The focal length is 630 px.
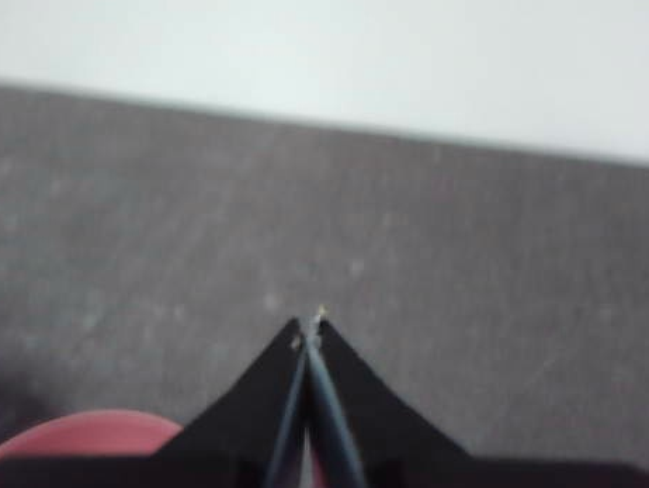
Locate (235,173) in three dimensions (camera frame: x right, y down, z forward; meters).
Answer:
(-0.098, -0.077, 0.691)

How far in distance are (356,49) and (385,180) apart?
0.569 feet

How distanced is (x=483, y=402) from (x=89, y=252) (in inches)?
14.29

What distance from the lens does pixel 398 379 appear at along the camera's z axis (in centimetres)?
47.6

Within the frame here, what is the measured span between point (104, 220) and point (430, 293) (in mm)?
319

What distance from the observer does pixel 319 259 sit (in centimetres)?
58.1

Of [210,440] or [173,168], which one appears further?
[173,168]

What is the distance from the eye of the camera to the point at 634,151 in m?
0.756

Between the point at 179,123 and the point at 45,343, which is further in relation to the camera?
the point at 179,123

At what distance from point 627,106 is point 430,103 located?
8.59 inches

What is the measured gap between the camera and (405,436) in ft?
0.283

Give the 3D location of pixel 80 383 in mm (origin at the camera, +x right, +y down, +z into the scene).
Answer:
(-176, 101, 461)

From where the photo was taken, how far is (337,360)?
109mm

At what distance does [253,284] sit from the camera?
55.1 cm

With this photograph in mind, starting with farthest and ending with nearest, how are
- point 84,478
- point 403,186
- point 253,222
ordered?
point 403,186
point 253,222
point 84,478

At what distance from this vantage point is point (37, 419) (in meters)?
0.436

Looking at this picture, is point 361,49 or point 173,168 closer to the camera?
point 173,168

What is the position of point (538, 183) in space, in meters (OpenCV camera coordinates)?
(0.234, -0.067, 0.699)

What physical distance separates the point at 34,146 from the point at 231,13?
278 mm

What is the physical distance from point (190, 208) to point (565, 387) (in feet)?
1.234

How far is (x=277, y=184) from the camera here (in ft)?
2.219

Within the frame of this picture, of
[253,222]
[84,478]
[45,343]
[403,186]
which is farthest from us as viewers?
[403,186]

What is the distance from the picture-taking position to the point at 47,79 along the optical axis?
33.52 inches
